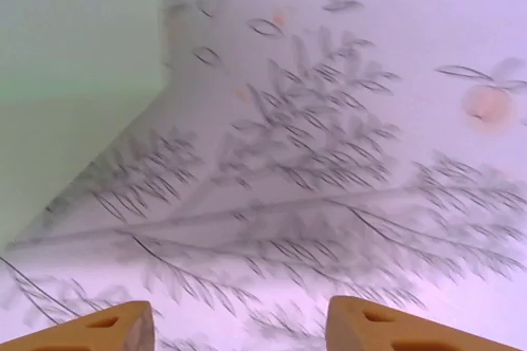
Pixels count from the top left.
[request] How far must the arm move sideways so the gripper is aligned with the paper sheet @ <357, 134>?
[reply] 0.030 meters to the right.
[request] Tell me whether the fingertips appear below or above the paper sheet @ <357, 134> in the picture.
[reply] Below.
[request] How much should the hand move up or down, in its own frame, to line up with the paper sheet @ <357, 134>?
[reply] 0.033 meters up.
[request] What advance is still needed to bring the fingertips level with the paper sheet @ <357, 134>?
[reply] 0.029 meters.
